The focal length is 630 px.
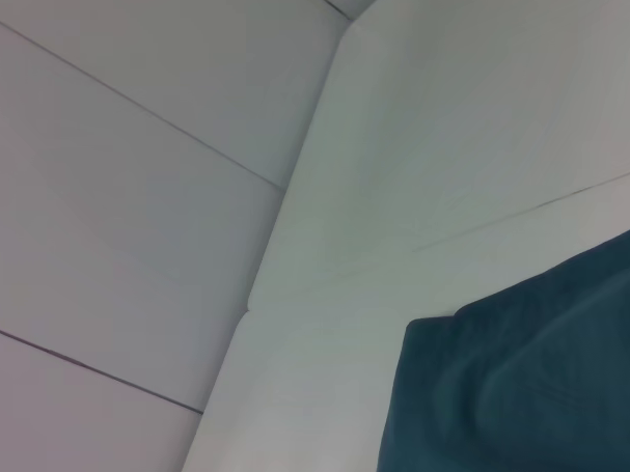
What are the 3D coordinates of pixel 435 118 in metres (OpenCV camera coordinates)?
(0.133, -0.129, 0.695)

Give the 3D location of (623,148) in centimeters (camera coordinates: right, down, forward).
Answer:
(21.2, -6.0, 43.5)

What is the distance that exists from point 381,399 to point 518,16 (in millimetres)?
411

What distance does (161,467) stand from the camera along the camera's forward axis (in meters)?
0.857

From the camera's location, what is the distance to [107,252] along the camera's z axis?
0.872 meters

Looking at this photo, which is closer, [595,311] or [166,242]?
[595,311]

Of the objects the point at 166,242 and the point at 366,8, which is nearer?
the point at 166,242

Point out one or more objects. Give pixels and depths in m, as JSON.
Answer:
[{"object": "shirt", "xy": [531, 390], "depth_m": 0.400}]

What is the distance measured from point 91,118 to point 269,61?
31.5cm

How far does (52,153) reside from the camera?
0.861 metres

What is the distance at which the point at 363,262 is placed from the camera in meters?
0.678

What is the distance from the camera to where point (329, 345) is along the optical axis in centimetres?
65.4

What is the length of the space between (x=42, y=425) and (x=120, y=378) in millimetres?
109

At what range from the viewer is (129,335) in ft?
2.843

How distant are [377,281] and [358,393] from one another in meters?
0.119

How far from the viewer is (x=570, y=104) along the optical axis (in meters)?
0.507

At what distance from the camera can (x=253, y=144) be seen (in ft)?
3.338

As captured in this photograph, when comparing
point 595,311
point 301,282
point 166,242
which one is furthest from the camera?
point 166,242
